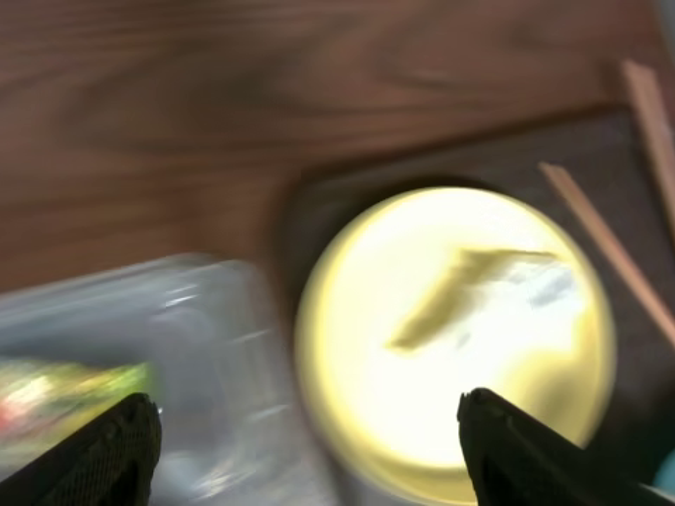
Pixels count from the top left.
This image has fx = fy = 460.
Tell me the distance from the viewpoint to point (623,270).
13 inches.

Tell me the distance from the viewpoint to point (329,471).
11 inches.

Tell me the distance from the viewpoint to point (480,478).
3 inches.

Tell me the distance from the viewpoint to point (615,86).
14 inches.

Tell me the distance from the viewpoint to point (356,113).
12 inches.

